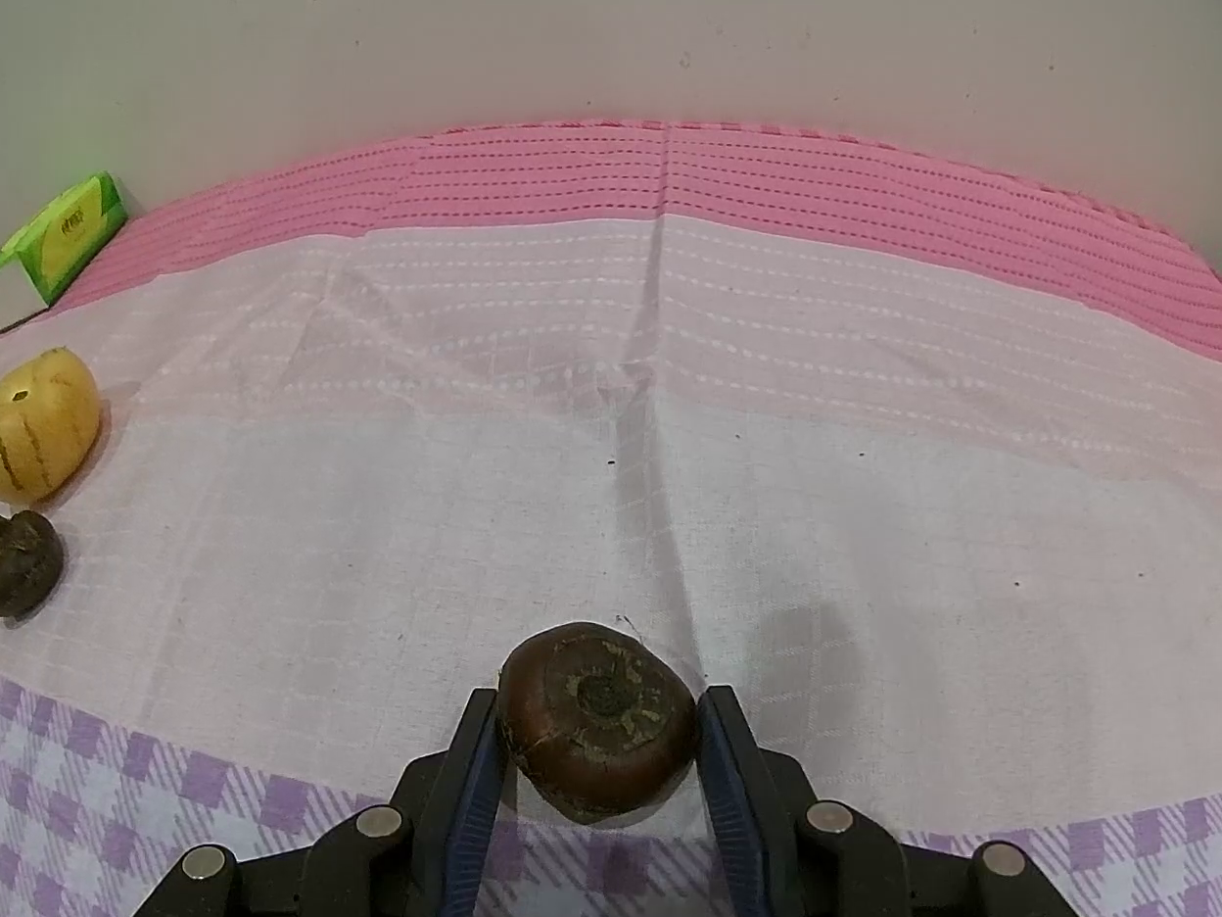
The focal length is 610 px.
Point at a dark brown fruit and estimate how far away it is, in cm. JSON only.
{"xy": [599, 733], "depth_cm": 9.9}
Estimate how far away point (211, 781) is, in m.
0.111
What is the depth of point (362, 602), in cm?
13.5
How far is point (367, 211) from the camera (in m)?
0.254
